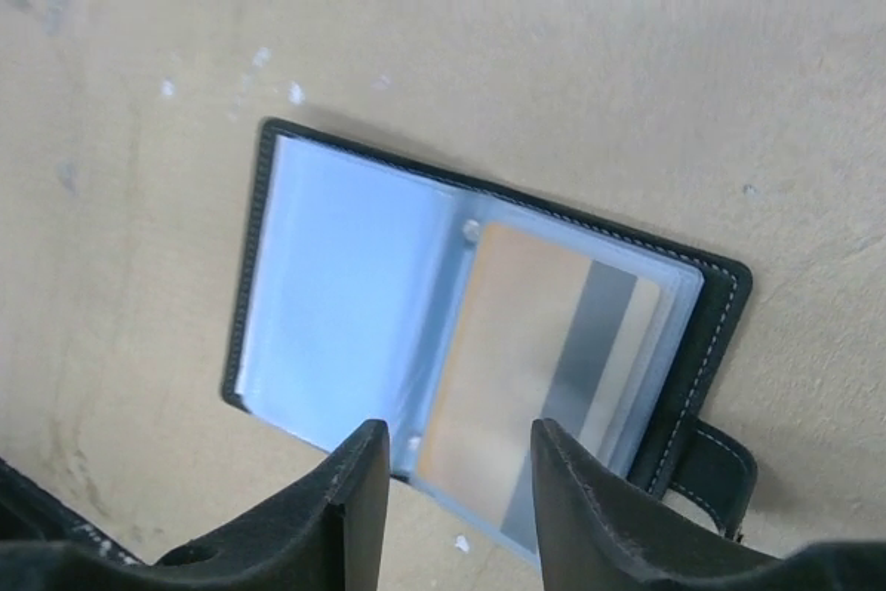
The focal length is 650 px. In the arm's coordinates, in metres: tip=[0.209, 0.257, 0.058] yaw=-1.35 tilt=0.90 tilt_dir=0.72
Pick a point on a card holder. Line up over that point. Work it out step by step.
Card holder: at (460, 311)
Where the gripper would land: (529, 405)
Error right in the image ≈ -0.023 m
Error up in the image ≈ 0.026 m
Image right, in the arm's axes = (cos(yaw), sin(yaw)) = (cos(-1.35), sin(-1.35)) = (0.219, -0.976)
Image up, in the arm's axes = (-sin(yaw), cos(yaw)) = (0.976, 0.219)
Move = error right * image right + error up * image up = -0.023 * (0.219, -0.976) + 0.026 * (0.976, 0.219) = (0.020, 0.028) m
New position = tip + move = (0.209, 0.257) + (0.020, 0.028) = (0.229, 0.285) m
Length of the move = sqrt(0.020^2 + 0.028^2) = 0.034 m
Lined up already (within 0.02 m)? 0.034 >= 0.02, so no
